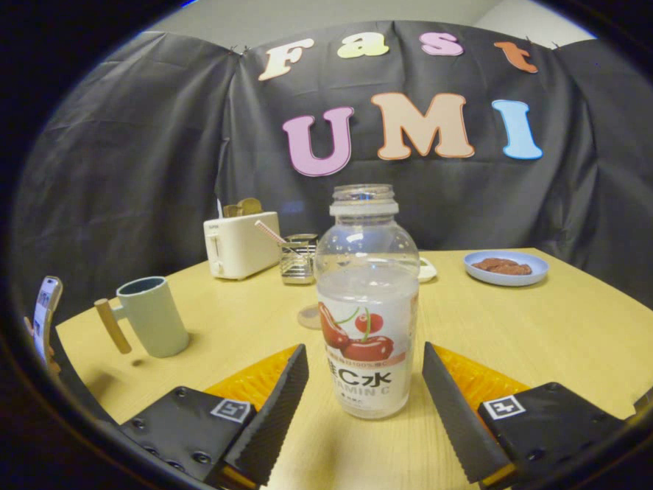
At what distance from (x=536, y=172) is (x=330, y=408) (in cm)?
91.9

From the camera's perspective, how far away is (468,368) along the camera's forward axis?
93 millimetres

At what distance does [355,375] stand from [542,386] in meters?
0.11

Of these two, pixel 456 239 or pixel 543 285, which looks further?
pixel 456 239

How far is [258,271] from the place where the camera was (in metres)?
0.61

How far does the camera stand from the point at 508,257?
46.1 cm

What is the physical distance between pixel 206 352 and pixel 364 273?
0.28 m

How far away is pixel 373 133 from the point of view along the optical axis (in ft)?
2.52

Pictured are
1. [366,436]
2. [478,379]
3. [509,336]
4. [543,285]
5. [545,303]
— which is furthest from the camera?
[543,285]

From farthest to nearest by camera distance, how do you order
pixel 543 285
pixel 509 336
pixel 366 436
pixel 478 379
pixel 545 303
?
pixel 543 285 → pixel 545 303 → pixel 509 336 → pixel 366 436 → pixel 478 379

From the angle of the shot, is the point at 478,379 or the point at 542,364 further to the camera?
the point at 542,364

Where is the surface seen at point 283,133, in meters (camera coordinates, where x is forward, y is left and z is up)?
(0.913, 0.204, 0.538)

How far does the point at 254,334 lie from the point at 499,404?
323mm

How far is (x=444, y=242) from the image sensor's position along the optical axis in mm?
753

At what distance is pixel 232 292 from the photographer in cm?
49.2

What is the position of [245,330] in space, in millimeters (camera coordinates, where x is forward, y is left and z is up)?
(329, 127, -142)

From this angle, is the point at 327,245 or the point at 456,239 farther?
the point at 456,239

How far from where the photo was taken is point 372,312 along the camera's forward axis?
118mm

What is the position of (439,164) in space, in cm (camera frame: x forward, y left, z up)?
(70.6, -36.7, 31.7)

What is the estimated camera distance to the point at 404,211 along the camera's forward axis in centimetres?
78.5

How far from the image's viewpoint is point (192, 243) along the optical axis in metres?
0.98

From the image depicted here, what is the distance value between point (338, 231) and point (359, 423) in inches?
6.97

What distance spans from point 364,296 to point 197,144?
3.916 ft
